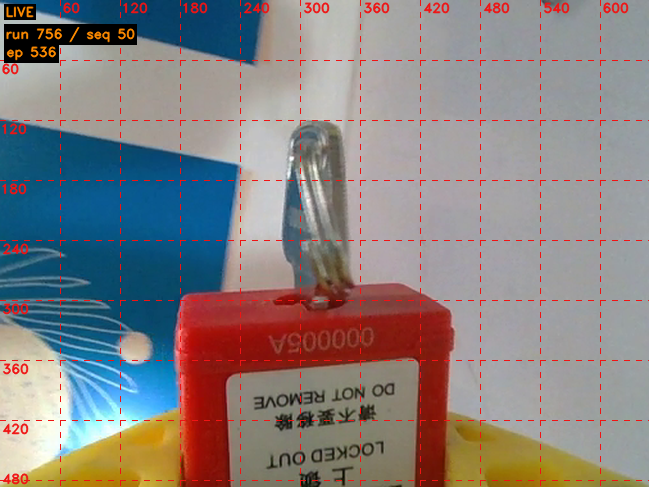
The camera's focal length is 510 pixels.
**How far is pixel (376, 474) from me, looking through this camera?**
approximately 7.2 centimeters

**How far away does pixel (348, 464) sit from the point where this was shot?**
approximately 7.1 centimeters

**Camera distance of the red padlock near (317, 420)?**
approximately 6.9 centimeters

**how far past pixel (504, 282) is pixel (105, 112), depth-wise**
approximately 25.4 centimeters

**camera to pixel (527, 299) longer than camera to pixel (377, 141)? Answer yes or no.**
no

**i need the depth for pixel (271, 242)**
approximately 60.9 centimeters

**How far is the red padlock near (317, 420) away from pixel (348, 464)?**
approximately 0.8 centimeters

